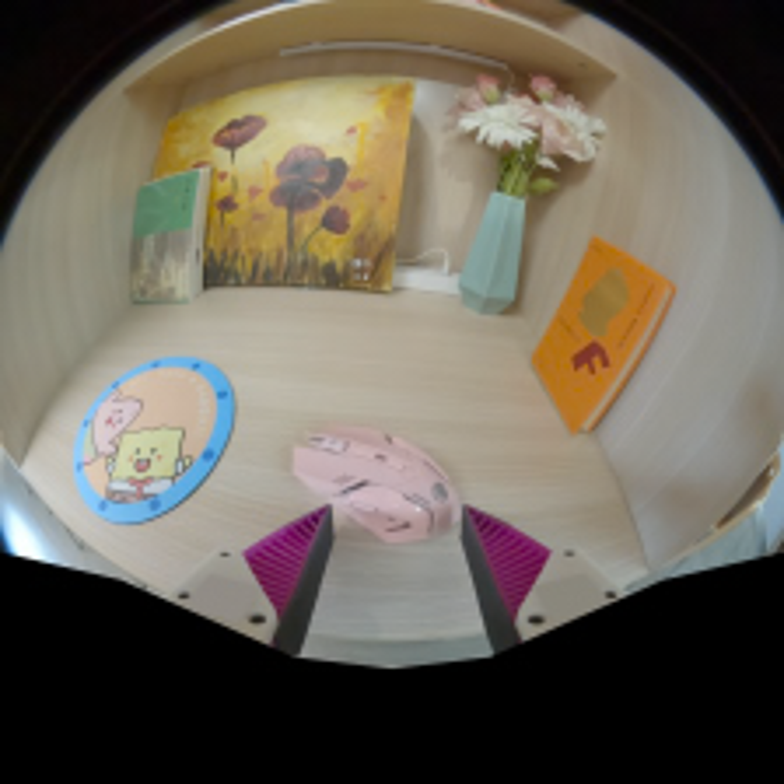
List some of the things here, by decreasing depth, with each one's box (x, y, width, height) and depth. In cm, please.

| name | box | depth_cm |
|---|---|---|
| white power strip | [392, 248, 66, 46] | 49.5 |
| teal vase | [458, 192, 67, 123] | 41.5 |
| green book | [130, 168, 80, 136] | 33.9 |
| orange book | [532, 238, 144, 196] | 23.0 |
| pink computer mouse | [294, 427, 168, 115] | 18.3 |

